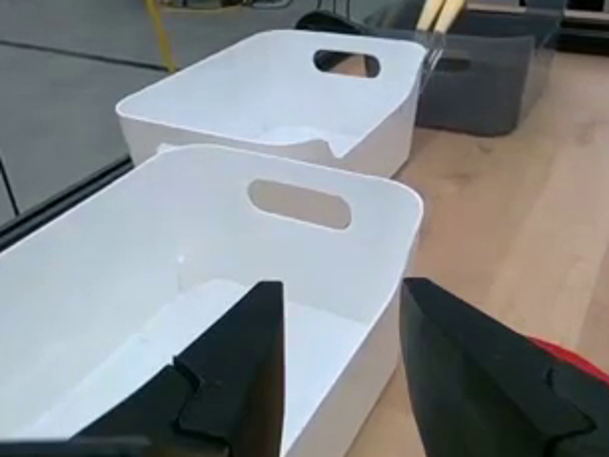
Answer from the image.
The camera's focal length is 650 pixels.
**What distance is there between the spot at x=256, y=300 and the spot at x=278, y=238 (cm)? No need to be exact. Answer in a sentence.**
The segment joining the spot at x=256, y=300 and the spot at x=278, y=238 has a length of 23 centimeters.

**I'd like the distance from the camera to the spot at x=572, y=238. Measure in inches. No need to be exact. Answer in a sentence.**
The depth of the spot at x=572, y=238 is 15 inches.

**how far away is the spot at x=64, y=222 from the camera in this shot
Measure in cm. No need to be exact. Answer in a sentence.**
The spot at x=64, y=222 appears at a camera distance of 27 centimeters.

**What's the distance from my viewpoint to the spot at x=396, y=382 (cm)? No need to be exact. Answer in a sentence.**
Relative to the camera, the spot at x=396, y=382 sits at a depth of 30 centimeters.

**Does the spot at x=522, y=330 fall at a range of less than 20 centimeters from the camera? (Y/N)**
N

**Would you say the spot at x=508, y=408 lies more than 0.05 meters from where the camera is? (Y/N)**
Y

